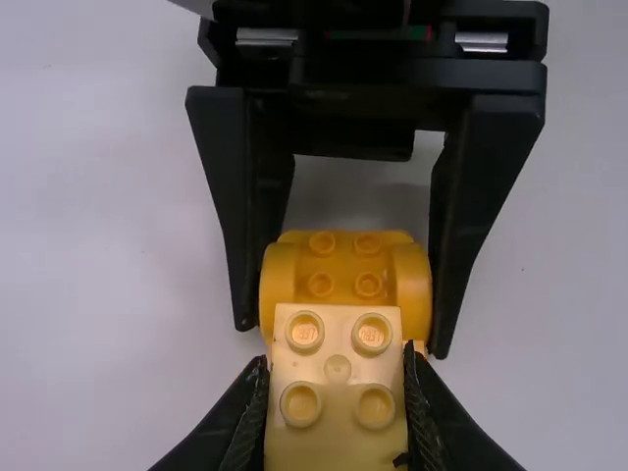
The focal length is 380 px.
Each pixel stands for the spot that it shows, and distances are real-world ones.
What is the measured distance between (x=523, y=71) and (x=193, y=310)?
0.448 feet

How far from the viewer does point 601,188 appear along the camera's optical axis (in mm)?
176

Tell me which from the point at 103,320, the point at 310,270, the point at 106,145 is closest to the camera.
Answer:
the point at 310,270

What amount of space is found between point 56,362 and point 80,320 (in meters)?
0.017

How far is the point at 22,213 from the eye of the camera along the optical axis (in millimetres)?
177

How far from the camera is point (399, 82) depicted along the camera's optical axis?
10.4 cm

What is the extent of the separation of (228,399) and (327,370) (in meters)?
0.027

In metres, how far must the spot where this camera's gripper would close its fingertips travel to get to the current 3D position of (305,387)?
0.009

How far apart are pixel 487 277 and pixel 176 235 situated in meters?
0.134

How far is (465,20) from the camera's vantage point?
0.103 metres

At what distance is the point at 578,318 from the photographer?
14.6cm

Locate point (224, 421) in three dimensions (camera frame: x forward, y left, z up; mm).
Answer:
(63, 16, -30)

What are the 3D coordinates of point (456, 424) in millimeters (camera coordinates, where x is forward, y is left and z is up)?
(62, -22, -30)

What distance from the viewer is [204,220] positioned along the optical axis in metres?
0.173

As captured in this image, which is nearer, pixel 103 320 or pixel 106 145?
pixel 103 320

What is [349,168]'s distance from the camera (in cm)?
18.6

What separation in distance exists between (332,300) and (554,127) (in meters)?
0.164

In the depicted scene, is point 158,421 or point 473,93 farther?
point 158,421

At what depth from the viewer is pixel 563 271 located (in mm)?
156

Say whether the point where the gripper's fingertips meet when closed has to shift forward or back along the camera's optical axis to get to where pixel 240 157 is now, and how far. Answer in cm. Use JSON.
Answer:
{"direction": "forward", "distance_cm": 1.8}

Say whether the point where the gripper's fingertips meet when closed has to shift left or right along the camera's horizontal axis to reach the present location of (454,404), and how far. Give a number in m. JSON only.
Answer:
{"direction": "right", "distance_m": 0.023}

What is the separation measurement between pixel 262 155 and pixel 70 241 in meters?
0.105

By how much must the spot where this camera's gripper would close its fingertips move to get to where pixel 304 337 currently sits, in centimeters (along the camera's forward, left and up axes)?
(0.0, 0.5, 1.0)

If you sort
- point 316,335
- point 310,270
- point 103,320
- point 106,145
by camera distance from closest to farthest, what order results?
point 316,335 → point 310,270 → point 103,320 → point 106,145

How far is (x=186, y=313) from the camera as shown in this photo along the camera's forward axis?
151 millimetres

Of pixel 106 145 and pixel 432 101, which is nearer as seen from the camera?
pixel 432 101

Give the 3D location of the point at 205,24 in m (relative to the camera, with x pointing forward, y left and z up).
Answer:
(0.111, 0.034, 0.063)
